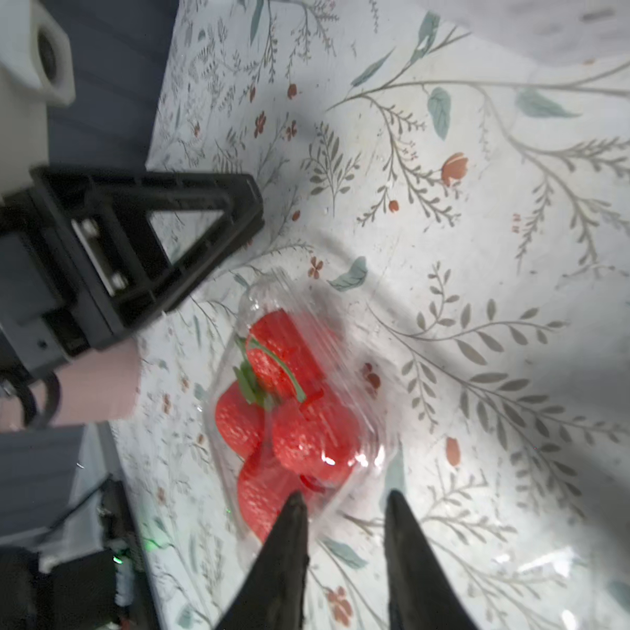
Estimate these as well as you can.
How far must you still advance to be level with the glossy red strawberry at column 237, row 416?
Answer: 6.7 cm.
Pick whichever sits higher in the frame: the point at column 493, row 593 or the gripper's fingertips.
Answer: The gripper's fingertips.
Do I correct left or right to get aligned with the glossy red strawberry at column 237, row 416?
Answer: Left.
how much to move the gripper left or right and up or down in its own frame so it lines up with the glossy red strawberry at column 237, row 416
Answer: 5.5 cm left, then 3.1 cm down.
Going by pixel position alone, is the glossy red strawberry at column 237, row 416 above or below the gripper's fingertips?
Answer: Above.
